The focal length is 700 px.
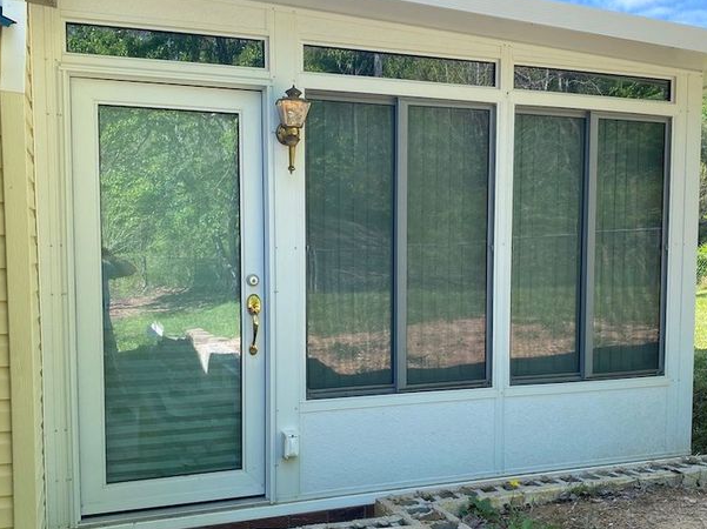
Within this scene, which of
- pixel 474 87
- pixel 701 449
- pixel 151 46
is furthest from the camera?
pixel 701 449

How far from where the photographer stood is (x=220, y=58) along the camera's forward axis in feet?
10.00

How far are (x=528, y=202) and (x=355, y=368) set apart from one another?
125 cm

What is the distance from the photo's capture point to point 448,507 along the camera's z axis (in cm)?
304

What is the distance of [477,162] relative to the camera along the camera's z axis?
3541 mm

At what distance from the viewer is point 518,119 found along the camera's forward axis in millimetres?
3602

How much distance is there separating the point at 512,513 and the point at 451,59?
2156 mm

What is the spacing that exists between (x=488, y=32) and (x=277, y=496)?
7.88 ft

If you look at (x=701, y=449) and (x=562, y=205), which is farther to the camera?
(x=701, y=449)

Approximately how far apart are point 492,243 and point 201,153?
149 centimetres

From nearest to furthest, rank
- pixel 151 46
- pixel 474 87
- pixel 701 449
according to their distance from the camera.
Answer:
1. pixel 151 46
2. pixel 474 87
3. pixel 701 449

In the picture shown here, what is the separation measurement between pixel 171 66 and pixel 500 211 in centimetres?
170

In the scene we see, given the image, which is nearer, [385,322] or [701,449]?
[385,322]

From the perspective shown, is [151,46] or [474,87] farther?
[474,87]

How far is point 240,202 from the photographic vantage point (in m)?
3.11

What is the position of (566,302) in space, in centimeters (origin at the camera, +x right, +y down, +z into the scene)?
(115, 21, 375)

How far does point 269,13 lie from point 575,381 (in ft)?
7.89

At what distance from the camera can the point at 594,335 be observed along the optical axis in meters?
3.80

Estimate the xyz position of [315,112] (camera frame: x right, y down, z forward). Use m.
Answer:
(-0.17, -0.69, 3.24)

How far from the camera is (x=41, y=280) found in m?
2.75

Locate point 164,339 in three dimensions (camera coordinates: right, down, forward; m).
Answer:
(-0.81, 0.32, 3.02)

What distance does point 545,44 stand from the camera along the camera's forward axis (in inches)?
141

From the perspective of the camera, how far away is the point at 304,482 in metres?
3.19
